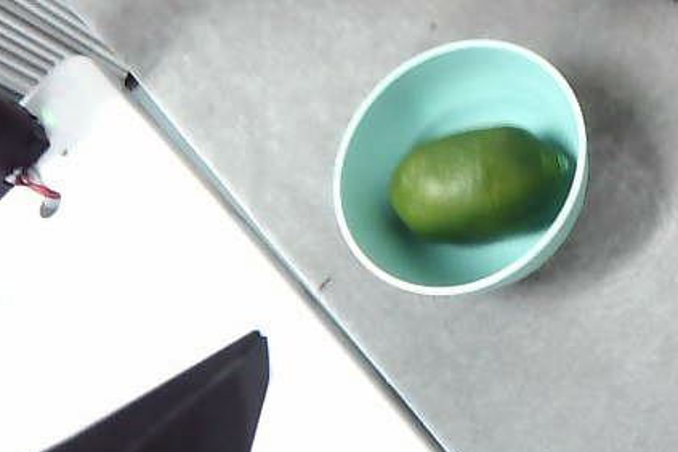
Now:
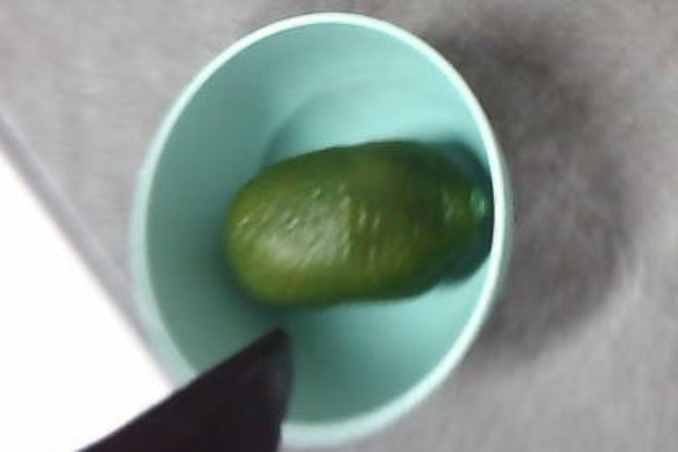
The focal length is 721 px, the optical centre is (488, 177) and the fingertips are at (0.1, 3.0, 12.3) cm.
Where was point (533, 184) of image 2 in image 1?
[597, 163]
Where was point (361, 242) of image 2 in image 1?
[489, 176]
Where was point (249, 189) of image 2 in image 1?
[410, 156]
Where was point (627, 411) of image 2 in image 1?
[670, 307]
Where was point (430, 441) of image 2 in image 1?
[526, 342]
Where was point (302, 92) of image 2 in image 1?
[441, 103]
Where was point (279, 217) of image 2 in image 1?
[433, 167]
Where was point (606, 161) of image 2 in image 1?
[648, 145]
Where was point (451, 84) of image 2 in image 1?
[551, 73]
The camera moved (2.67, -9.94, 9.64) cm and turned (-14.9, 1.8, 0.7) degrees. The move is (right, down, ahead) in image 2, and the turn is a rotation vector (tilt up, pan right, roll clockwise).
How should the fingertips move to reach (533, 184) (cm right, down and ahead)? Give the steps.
In image 1: (597, 163)
Lens distortion: small
Corrected for the turn = (597, 163) rotated by (14.9, -1.8, -0.7) degrees = (576, -31)
Shift in y = -31 − 184 = -215 px
Pixels from centre = -31 − 177 = -208 px
Depth = (focal length × move down − pixels from centre × move ahead) ÷ shift = (721 × (-9.94) − (-208) × 9.64) ÷ (-215) = (-7166.74 − (-2005.12)) ÷ (-215) = -5161.62 ÷ (-215) = 24.0 cm
Right of the camera = (x − centre x) × depth ÷ focal length = (533 − 488) × 24.0 ÷ 721 = 1.5 cm
Down from the camera = (y − centre y) × depth ÷ focal length = (184 − 177) × 24.0 ÷ 721 = 0.2 cm
Offset = (right, down, depth) − fingertips = (1.5, 0.2, 24.0) − (0.1, 3.0, 12.3) = (1.4, -2.8, 11.7) cm
Would closing now pinch that exact spot? no
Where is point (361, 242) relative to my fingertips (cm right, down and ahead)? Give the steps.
In image 1: (489, 176)
Lens distortion: small
Corrected for the turn = (489, 176) rotated by (14.9, -1.8, -0.7) degrees = (465, -16)
Shift in y = -16 − 242 = -258 px
Pixels from centre = -16 − 177 = -193 px
Depth = (focal length × move down − pixels from centre × move ahead) ÷ shift = (721 × (-9.94) − (-193) × 9.64) ÷ (-258) = (-7166.74 − (-1860.52)) ÷ (-258) = -5306.22 ÷ (-258) = 20.6 cm
Right of the camera = (x − centre x) × depth ÷ focal length = (361 − 488) × 20.6 ÷ 721 = -3.6 cm
Down from the camera = (y − centre y) × depth ÷ focal length = (242 − 177) × 20.6 ÷ 721 = 1.9 cm
Offset = (right, down, depth) − fingertips = (-3.6, 1.9, 20.6) − (0.1, 3.0, 12.3) = (-3.7, -1.1, 8.3) cm
Would closing now pinch that exact spot? no
